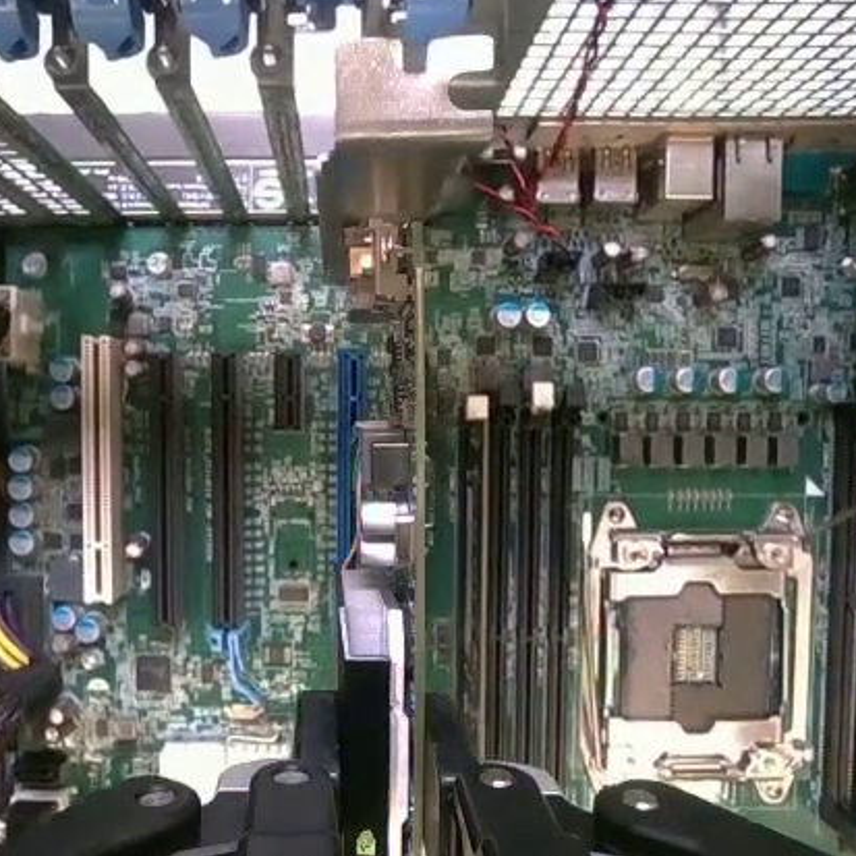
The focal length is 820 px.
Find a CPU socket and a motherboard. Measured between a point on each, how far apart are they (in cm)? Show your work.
CPU socket: pixel (697, 618), depth ≈ 26.9 cm
Motherboard: pixel (660, 396), depth ≈ 26.7 cm
Offset in the image plane ≈ 7.4 cm
Depth offset = 26.9 − 26.7 = 0.2 cm
Straight-line distance = √(offset in the image plane² + depth offset²) = √(7.4² + 0.2²) = 7.4 cm
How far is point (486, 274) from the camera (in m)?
0.266
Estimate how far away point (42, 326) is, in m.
0.267
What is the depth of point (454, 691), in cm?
27.4
